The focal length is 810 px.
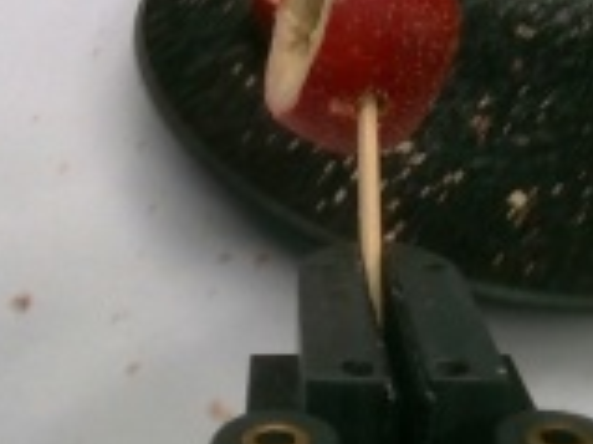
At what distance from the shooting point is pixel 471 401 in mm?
75

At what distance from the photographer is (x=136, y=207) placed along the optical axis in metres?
0.214

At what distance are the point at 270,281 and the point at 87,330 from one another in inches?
1.80

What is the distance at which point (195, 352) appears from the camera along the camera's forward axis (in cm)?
18.2

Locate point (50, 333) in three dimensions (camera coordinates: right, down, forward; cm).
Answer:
(-5.6, 2.5, 18.1)

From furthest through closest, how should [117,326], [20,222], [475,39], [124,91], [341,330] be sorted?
[475,39], [124,91], [20,222], [117,326], [341,330]

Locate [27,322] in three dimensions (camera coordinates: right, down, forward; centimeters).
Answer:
(-6.1, 2.3, 18.3)

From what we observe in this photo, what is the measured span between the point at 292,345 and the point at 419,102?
0.090 m

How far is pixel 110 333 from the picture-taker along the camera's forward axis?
0.600 ft

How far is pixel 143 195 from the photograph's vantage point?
21.7 centimetres

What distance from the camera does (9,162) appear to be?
221 millimetres

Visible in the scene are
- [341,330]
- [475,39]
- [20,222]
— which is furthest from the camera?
[475,39]

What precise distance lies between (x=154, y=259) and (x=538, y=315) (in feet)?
0.319

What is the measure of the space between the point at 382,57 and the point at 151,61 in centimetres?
13.1

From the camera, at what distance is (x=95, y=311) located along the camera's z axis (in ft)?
0.614

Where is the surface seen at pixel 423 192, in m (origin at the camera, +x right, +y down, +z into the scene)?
(0.033, -0.008, 0.214)

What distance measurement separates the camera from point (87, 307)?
18.8cm

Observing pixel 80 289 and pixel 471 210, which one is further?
pixel 471 210

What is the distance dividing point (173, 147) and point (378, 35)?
0.139 m

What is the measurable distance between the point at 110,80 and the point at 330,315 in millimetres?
182

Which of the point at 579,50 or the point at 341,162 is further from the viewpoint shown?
the point at 579,50

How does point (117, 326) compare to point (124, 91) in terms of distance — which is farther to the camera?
point (124, 91)

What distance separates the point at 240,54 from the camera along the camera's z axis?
24.7cm
